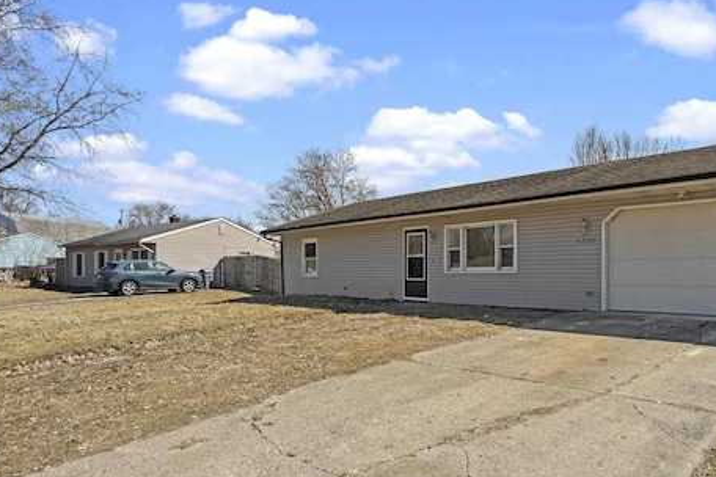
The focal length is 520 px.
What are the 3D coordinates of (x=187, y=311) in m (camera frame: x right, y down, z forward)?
(-4.35, 1.92, 13.71)

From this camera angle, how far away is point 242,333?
9.69m

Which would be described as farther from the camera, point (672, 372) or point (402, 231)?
point (402, 231)

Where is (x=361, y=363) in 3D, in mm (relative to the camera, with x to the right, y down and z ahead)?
(61, 1614, 6561)

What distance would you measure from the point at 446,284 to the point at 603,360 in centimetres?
767

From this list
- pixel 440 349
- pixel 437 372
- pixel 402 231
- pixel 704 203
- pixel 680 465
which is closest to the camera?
pixel 680 465

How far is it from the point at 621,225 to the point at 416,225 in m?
5.80

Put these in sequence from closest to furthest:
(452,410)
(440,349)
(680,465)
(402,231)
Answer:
(680,465) < (452,410) < (440,349) < (402,231)

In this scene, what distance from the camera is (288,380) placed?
19.5 feet

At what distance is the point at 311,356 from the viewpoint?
7175 millimetres

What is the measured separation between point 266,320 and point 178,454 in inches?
296

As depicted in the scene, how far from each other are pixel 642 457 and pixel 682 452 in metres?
0.28

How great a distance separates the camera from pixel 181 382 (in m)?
6.14

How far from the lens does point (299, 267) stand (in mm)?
19278

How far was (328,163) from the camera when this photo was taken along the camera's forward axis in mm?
44689

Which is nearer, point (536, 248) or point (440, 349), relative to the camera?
point (440, 349)

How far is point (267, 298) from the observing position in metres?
17.2

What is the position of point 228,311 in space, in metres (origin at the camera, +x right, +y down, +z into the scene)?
(-3.26, 1.89, 13.43)

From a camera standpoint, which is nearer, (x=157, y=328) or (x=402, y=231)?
(x=157, y=328)

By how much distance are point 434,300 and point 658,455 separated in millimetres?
10669

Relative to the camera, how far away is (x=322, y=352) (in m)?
7.47

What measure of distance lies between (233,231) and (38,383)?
25.8m

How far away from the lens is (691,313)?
8810 mm
